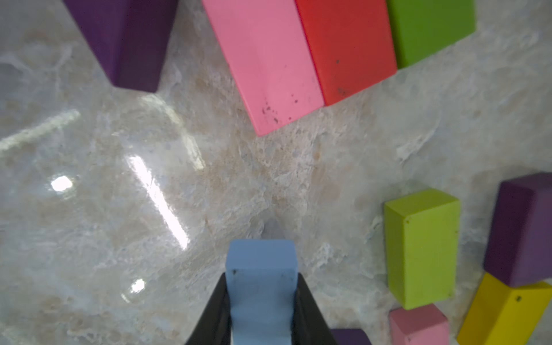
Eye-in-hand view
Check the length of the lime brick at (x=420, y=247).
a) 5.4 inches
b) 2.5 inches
b) 2.5 inches
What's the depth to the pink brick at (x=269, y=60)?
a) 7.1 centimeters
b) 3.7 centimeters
a) 7.1 centimeters
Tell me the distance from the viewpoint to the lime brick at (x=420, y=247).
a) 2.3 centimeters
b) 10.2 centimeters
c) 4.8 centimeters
b) 10.2 centimeters
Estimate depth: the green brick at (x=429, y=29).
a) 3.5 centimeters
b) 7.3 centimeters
b) 7.3 centimeters
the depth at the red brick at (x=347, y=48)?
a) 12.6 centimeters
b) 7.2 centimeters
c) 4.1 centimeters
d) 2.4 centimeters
b) 7.2 centimeters
